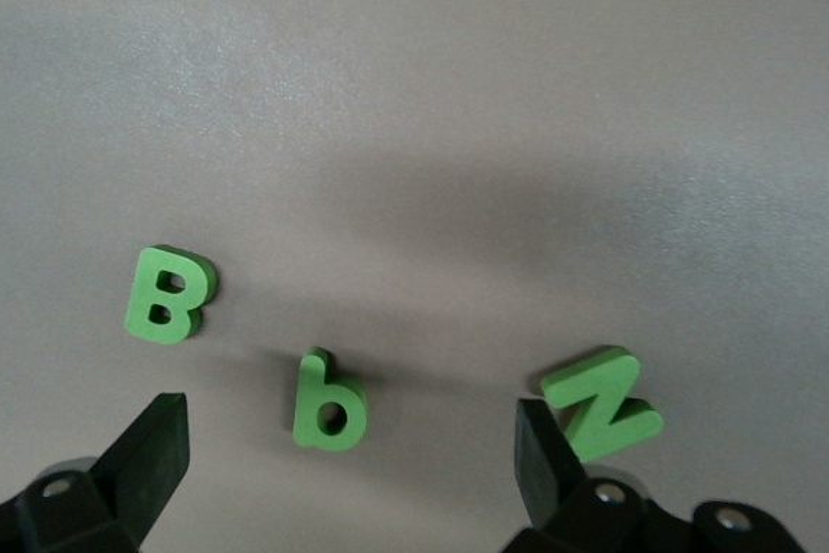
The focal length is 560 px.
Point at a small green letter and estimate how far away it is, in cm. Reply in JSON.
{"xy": [163, 308], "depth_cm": 19.2}
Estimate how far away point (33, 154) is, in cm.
18.8
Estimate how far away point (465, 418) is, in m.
0.19
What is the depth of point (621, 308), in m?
0.18
